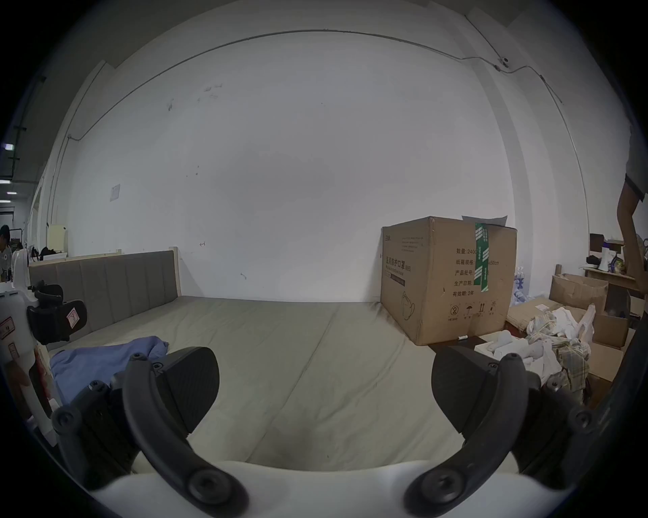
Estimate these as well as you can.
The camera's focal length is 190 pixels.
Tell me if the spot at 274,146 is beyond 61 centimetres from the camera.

Yep

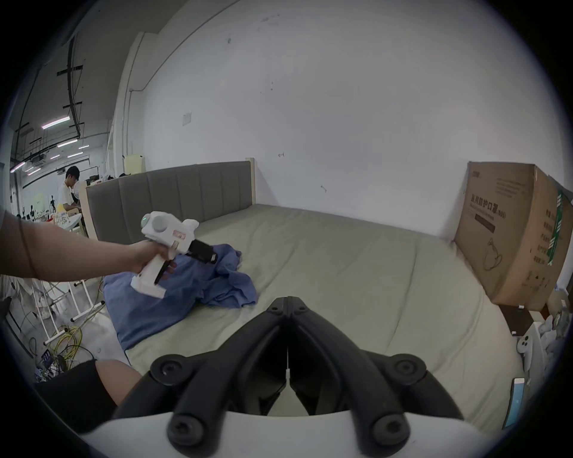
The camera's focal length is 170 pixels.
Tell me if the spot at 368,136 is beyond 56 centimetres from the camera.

Yep

